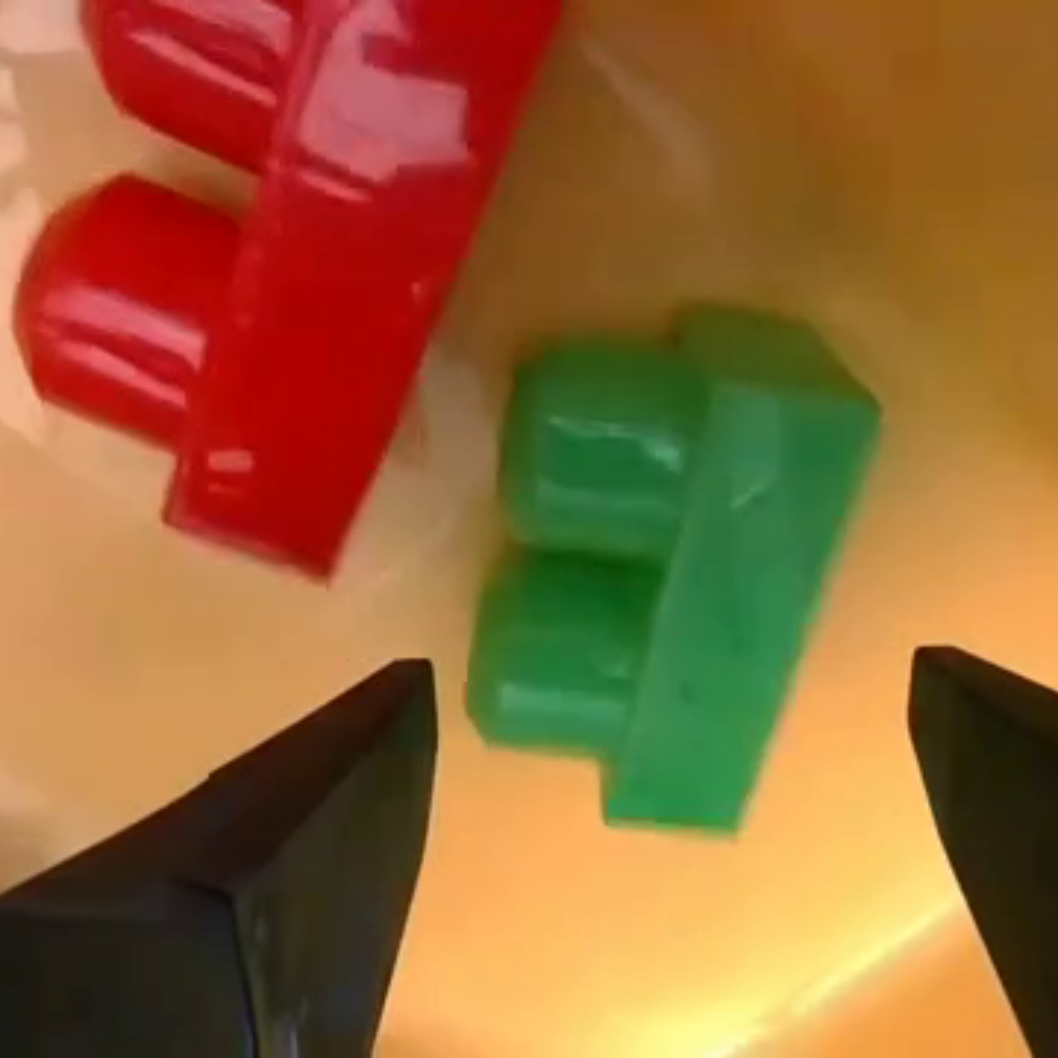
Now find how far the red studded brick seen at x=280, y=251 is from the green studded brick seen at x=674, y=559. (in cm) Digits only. 5.4
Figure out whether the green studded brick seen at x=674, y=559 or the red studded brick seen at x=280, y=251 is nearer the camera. red studded brick
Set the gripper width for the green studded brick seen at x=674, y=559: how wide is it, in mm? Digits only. 37
